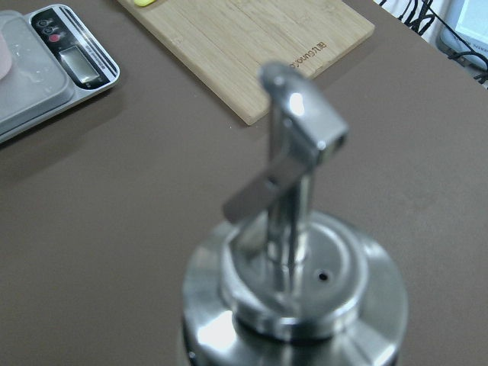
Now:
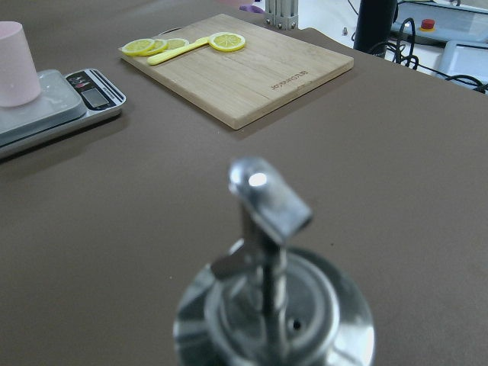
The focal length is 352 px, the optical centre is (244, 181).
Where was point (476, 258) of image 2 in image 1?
[459, 298]
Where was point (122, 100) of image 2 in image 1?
[115, 73]
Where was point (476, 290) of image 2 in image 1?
[456, 329]
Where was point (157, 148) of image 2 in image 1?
[165, 146]
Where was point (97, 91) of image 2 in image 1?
[81, 53]
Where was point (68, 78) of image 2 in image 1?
[34, 23]
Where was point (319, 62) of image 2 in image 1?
[339, 29]
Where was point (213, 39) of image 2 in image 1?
out of view
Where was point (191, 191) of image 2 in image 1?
[211, 211]
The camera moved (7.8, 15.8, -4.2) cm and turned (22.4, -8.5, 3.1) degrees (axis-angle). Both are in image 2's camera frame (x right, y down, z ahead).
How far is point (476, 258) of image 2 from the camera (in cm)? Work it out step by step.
Same point in image 1: (459, 298)
Lens distortion: small
With the camera's turn undone = (459, 298) rotated by (-22.4, 8.5, -3.1) degrees = (626, 497)
Shift in y = 497 - 258 = 239 px
Pixels from centre = 497 - 181 = 316 px
Depth = (focal length * move down - pixels from centre * move ahead) / shift = (352 * 15.8 - 316 * (-4.2)) / 239 = (5561.6 - (-1327.2)) / 239 = 6888.8 / 239 = 28.8 cm
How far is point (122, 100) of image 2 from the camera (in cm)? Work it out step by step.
Same point in image 1: (115, 73)
Lens distortion: small
With the camera's turn undone = (115, 73) rotated by (-22.4, 8.5, -3.1) degrees = (174, 221)
Shift in y = 221 - 100 = 121 px
Pixels from centre = 221 - 181 = 40 px
Depth = (focal length * move down - pixels from centre * move ahead) / shift = (352 * 15.8 - 40 * (-4.2)) / 121 = (5561.6 - (-168)) / 121 = 5729.6 / 121 = 47.4 cm
